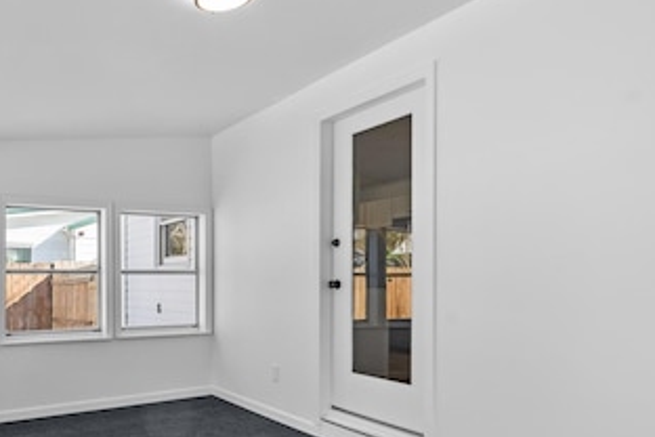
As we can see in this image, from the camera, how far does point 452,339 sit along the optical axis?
10.6 feet

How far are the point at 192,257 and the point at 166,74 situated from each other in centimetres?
226

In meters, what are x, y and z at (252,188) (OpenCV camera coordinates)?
(-0.62, -0.24, 4.88)

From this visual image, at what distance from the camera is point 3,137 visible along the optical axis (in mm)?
4277

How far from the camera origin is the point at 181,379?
5.10 metres

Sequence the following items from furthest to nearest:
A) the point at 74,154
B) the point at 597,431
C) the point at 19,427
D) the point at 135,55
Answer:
1. the point at 74,154
2. the point at 19,427
3. the point at 135,55
4. the point at 597,431

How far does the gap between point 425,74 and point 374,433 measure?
81.0 inches

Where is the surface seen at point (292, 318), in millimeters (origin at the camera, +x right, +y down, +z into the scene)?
(-270, 733, 4406)

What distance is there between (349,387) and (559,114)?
2079 mm

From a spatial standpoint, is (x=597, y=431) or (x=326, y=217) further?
(x=326, y=217)

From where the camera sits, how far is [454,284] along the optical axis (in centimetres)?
324

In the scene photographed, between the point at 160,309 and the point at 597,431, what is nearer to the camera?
the point at 597,431

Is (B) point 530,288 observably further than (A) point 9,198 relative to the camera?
No

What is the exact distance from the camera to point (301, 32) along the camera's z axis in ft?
11.0

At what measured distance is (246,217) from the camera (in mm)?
4947

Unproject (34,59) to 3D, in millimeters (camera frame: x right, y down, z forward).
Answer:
(-1521, -831, 2993)

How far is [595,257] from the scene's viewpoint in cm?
272

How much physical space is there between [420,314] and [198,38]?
6.17 ft

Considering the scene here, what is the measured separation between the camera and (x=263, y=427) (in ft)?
13.8

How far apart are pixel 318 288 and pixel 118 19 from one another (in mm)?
2180

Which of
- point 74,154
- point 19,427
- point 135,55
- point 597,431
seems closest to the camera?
point 597,431

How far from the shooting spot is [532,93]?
3.00m

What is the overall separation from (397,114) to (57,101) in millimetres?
2106
